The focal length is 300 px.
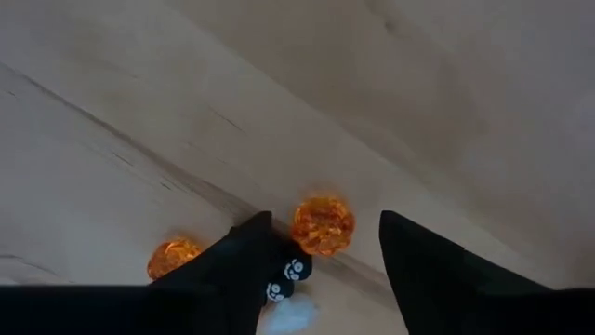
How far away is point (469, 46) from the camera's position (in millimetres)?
91

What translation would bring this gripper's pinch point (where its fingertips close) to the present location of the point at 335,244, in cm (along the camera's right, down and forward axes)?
(0.3, 1.0, 0.5)

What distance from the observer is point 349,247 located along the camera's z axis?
0.120 m

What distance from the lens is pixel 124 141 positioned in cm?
10.5

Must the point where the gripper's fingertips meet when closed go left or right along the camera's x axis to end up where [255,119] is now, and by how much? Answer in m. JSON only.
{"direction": "left", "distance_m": 0.026}

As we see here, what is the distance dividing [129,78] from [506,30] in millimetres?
118

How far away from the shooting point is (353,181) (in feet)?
0.357

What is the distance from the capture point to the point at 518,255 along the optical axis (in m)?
0.119

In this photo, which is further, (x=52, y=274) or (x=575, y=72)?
(x=52, y=274)

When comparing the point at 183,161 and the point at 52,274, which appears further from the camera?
the point at 52,274

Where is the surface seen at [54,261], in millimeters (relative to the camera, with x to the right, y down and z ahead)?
(-104, 40, 126)

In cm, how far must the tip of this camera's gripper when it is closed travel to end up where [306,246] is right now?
1.5

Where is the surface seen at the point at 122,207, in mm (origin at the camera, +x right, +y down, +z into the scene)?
(-69, 15, 116)

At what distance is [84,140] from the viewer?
0.105 metres

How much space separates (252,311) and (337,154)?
2.24 inches

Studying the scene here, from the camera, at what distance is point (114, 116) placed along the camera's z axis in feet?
0.335

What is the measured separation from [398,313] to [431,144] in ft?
0.256

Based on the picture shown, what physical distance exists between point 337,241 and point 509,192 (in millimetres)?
66

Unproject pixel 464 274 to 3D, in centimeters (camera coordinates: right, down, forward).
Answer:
(3.3, 2.1, 6.1)

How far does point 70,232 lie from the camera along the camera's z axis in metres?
0.120

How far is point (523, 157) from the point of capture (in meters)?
0.104

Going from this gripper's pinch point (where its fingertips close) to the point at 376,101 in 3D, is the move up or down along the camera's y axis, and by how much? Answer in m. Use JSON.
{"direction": "up", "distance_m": 0.040}

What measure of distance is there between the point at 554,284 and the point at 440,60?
0.108 m

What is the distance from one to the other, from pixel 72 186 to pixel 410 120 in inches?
4.93

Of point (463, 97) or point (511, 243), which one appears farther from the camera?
point (511, 243)
